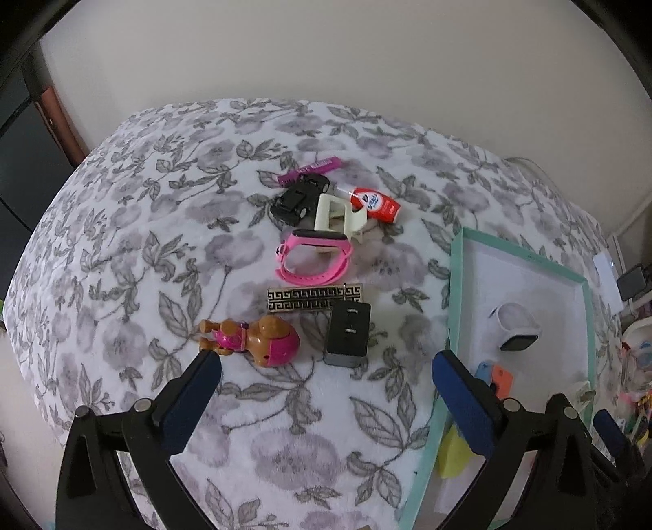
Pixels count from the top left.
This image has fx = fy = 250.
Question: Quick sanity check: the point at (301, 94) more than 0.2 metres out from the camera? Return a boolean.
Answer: True

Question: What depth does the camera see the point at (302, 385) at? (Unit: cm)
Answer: That's 19.0 centimetres.

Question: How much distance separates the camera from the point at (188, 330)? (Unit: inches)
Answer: Depth: 8.2 inches.

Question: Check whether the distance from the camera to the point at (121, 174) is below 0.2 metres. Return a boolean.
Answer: False

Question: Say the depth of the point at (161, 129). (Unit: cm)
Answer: Approximately 37.2 centimetres.

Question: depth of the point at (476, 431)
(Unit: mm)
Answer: Its depth is about 63 millimetres.

